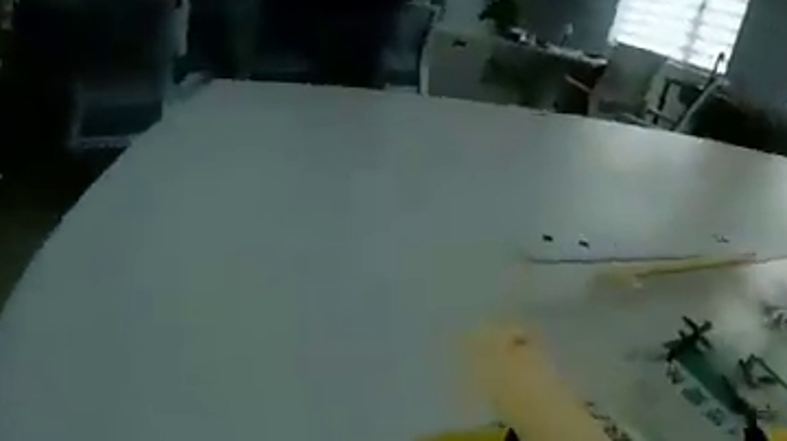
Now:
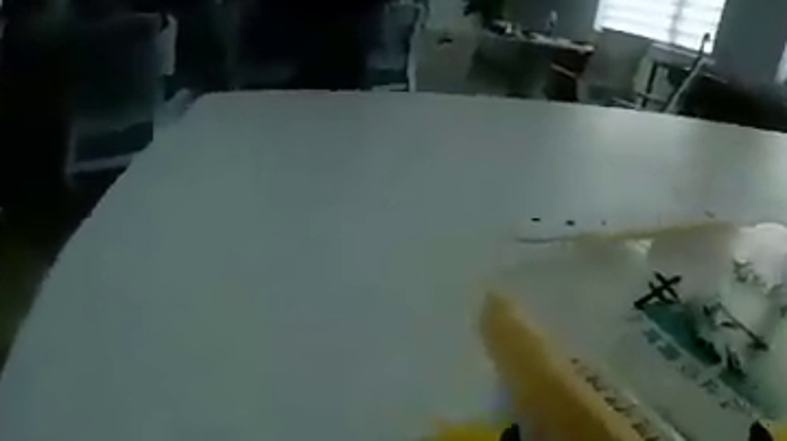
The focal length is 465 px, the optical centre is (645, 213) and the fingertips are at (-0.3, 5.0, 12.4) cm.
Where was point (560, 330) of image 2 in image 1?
[572, 369]
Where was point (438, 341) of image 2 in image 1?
[441, 365]
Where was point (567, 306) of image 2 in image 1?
[582, 344]
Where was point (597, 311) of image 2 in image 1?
[612, 349]
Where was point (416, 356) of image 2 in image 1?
[418, 379]
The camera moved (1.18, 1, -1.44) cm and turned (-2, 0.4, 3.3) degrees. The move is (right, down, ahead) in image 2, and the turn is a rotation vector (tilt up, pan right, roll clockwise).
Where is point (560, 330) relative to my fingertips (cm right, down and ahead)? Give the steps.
Match in image 1: (572, 369)
Lens distortion: too large to triangulate
Estimated depth: about 15.0 cm
Right of the camera = (x - centre x) * depth / focal length = (560 - 645) * 15.0 / 465 = -2.7 cm
Down from the camera = (y - centre y) * depth / focal length = (330 - 213) * 15.0 / 465 = 3.8 cm
Offset = (right, down, depth) - fingertips = (-2.7, 3.8, 15.0) - (-0.3, 5.0, 12.4) = (-2.4, -1.2, 2.6) cm
Is that point where the fingertips would close? no
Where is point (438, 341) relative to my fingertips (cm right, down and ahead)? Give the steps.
Match in image 1: (441, 365)
Lens distortion: too large to triangulate
Estimated depth: about 25.5 cm
Right of the camera: about -12.6 cm
Down from the camera: about 7.8 cm
Offset = (right, down, depth) - fingertips = (-12.6, 7.8, 25.5) - (-0.3, 5.0, 12.4) = (-12.3, 2.8, 13.1) cm
Is that point where the fingertips would close? no
